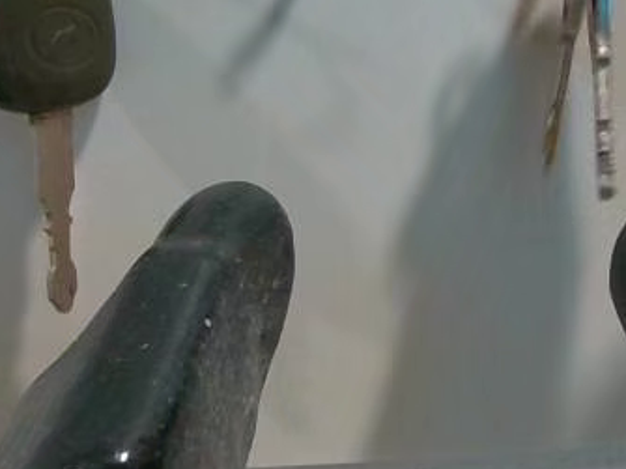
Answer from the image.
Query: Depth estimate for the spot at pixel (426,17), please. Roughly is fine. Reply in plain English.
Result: Its depth is about 0.17 m.
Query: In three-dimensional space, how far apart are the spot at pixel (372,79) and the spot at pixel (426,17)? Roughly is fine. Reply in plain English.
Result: It's about 0.02 m.
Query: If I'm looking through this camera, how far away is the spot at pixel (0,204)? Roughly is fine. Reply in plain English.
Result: Close to 0.18 m.
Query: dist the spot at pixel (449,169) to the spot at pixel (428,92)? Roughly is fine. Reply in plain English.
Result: approx 0.02 m
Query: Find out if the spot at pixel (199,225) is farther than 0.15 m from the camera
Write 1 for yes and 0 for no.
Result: 0
